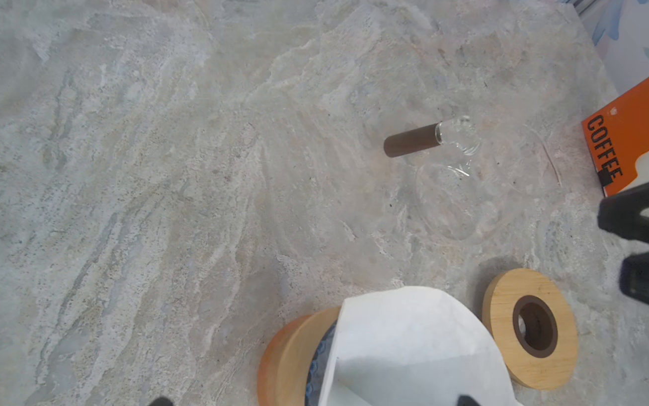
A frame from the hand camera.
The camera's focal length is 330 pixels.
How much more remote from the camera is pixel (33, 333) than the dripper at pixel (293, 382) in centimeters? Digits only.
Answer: 4.7
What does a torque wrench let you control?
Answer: It lets you control how tightly a nut or bolt is turned.
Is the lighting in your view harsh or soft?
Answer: Soft and even
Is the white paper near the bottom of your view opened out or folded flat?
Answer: Opened out
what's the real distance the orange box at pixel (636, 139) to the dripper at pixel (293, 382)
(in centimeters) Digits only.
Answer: 56.3
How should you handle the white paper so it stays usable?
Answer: Gently, without crumpling or tearing it
